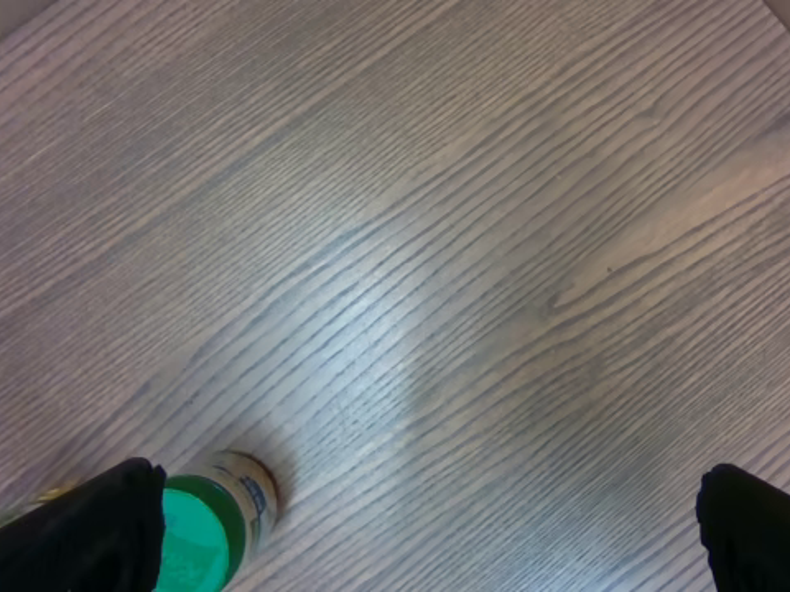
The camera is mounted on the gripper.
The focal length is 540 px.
* **end effector move to the green cap at (195, 556) (L/R, U/D, F/B):** Left: 12.4 cm, then down: 15.6 cm, then forward: 11.2 cm
* **in-plane offset from the tool axis to the green-lidded jar at (221, 499):** Left: 11.6 cm, then down: 13.9 cm
* **TCP approach distance the green-lidded jar at (221, 499):** 13.3 cm
